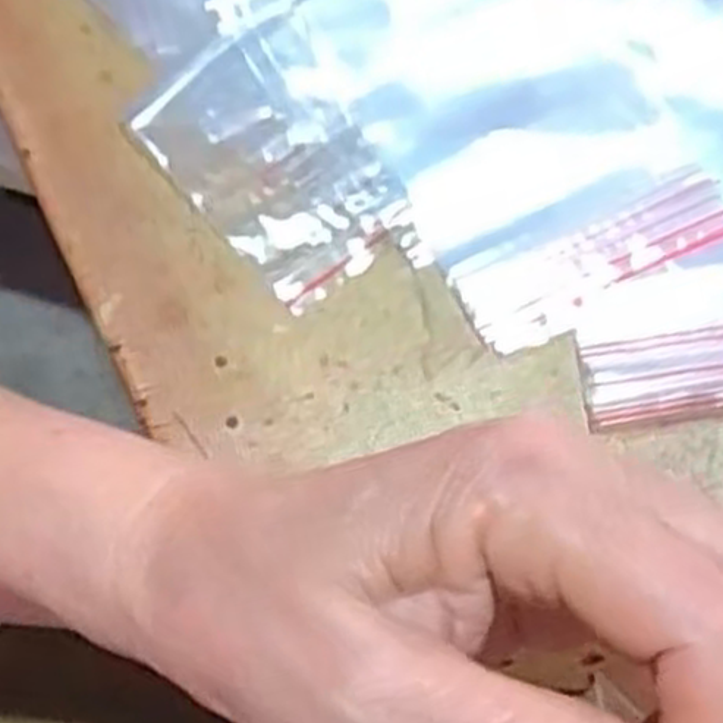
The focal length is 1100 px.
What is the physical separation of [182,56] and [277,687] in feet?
0.778

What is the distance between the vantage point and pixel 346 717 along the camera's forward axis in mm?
168

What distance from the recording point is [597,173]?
0.327 meters

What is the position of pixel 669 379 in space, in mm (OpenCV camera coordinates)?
(86, 5, 300)

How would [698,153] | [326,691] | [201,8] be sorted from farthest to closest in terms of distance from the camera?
[201,8] → [698,153] → [326,691]

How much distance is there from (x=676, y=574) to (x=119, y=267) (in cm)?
21.2

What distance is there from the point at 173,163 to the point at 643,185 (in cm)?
13.8

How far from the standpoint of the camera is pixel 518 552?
0.175 meters

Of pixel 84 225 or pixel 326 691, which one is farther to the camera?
pixel 84 225

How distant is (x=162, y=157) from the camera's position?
13.43 inches

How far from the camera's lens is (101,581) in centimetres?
21.3

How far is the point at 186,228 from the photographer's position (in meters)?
0.336

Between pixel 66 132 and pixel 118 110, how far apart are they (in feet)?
0.055

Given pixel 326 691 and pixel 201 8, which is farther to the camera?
pixel 201 8

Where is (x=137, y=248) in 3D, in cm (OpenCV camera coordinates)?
(-6.4, -3.2, 33.3)

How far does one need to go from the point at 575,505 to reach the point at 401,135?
192 mm

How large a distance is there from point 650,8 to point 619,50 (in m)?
0.020

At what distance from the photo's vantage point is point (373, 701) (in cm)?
16.7

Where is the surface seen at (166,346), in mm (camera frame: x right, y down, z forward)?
(-54, -3, 318)

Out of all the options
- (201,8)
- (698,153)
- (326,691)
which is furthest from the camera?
(201,8)

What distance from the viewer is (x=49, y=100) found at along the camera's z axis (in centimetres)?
35.9

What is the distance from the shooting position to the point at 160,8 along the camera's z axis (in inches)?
14.49
